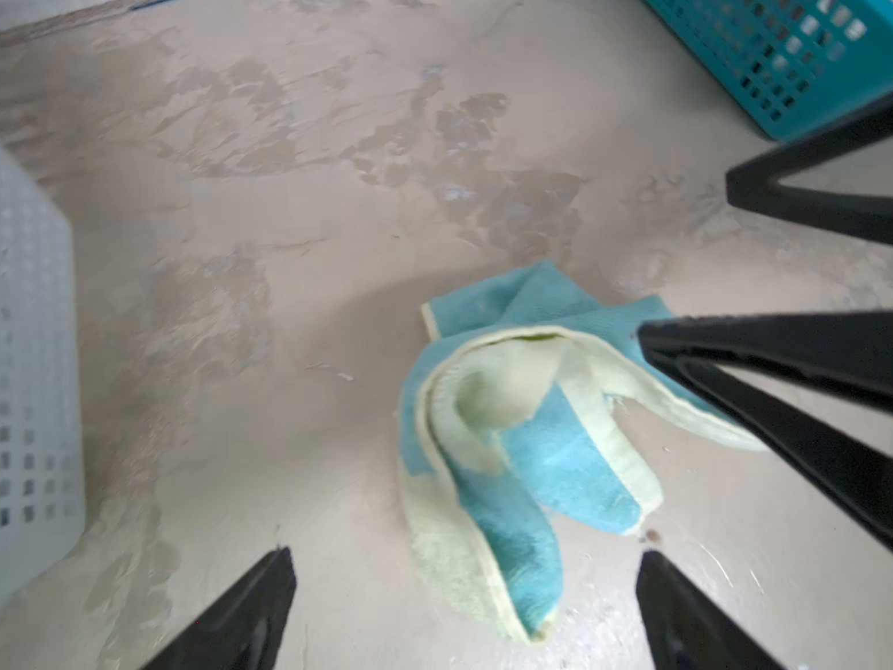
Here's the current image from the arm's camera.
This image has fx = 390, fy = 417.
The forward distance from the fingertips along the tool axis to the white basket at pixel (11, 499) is 2 inches.
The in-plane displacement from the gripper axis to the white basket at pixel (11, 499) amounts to 7 inches left and 2 inches down.
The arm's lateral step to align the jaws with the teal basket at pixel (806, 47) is 8 inches right.
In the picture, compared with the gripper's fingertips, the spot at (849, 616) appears lower.
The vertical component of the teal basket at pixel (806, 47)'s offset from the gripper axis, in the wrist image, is 5 inches up.
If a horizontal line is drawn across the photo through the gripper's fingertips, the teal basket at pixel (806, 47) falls above it.
